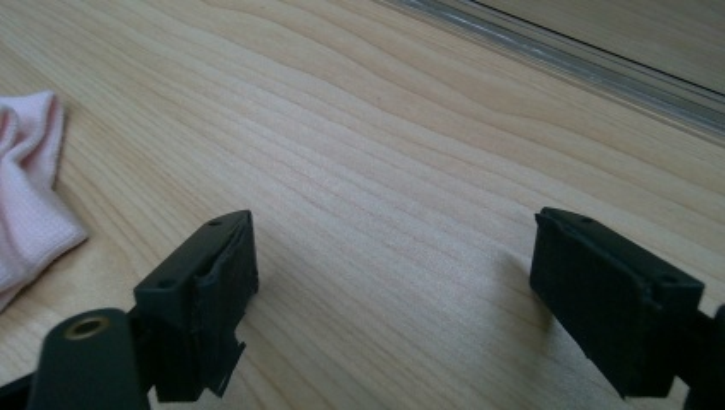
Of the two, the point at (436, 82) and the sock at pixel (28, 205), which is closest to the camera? The sock at pixel (28, 205) is nearer the lens.
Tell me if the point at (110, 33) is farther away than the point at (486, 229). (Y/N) Y
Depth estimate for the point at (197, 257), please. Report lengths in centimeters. Looks like 6.6 cm.
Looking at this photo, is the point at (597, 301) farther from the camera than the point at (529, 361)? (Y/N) N
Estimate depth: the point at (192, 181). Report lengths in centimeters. It's 11.9 cm away.
